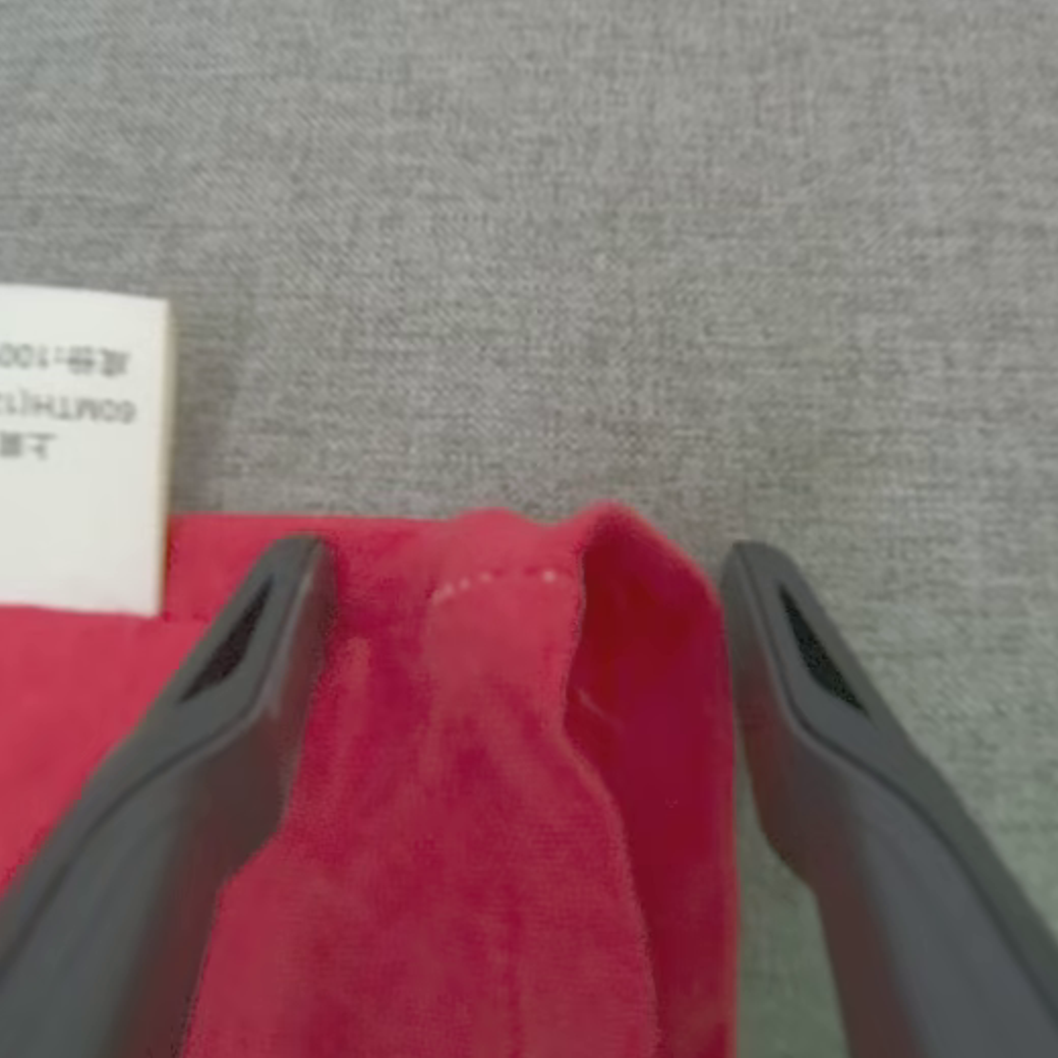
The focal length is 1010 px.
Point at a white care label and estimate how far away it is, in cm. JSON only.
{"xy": [35, 367], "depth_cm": 9.9}
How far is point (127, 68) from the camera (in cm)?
13.2
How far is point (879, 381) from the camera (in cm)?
10.8
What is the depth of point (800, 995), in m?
0.089
